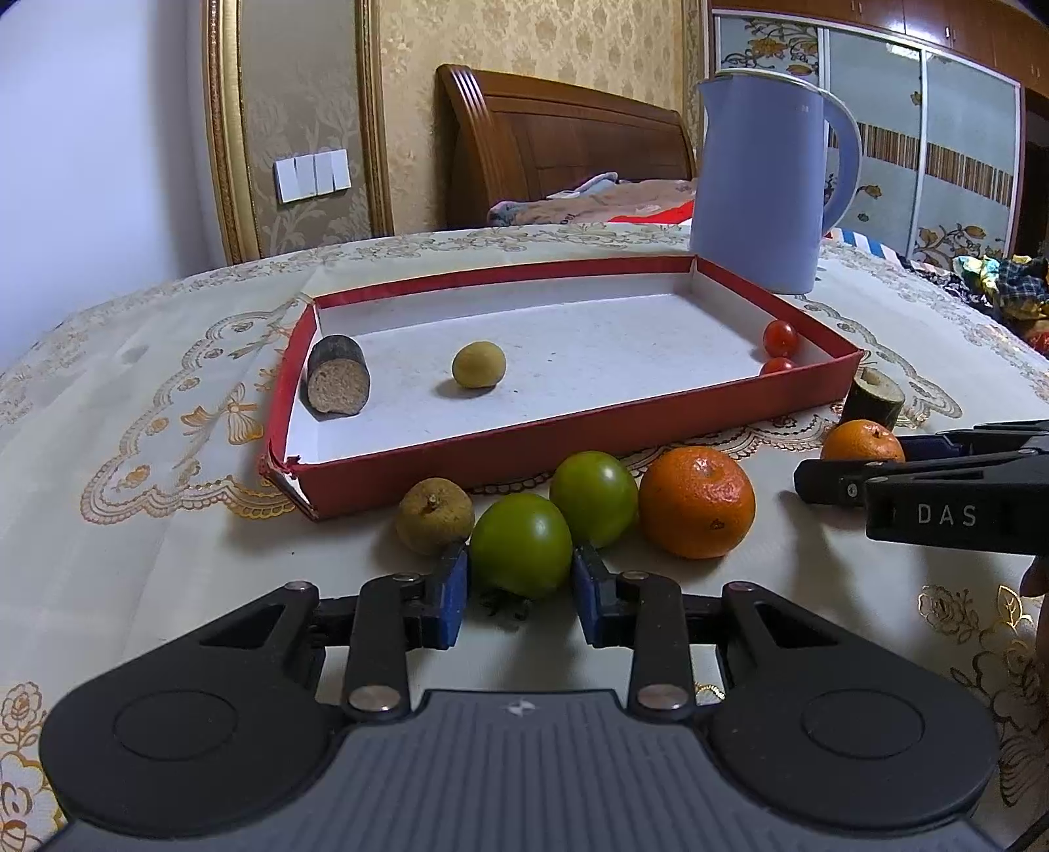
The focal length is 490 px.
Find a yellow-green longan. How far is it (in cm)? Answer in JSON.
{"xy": [480, 364], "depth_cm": 25.9}
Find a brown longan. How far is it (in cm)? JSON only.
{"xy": [434, 515], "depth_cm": 16.3}
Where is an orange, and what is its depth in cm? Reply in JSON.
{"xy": [697, 503], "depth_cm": 15.8}
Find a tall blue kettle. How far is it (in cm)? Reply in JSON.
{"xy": [768, 177], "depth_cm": 38.5}
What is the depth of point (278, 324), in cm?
35.0
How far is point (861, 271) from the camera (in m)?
0.551
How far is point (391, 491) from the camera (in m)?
0.184
